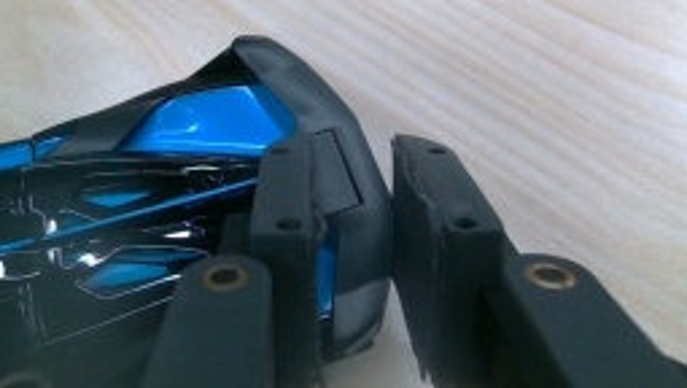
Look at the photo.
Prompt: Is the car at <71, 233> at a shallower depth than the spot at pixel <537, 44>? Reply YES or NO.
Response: YES

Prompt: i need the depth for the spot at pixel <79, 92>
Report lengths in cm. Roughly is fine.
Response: ~15 cm

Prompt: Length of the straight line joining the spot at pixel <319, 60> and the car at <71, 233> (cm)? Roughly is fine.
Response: ~9 cm

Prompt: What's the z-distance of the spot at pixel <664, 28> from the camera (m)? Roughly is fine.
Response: ~0.17 m

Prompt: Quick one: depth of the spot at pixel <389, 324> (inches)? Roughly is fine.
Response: ~5 in

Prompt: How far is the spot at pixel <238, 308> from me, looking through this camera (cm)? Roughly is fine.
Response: ~6 cm

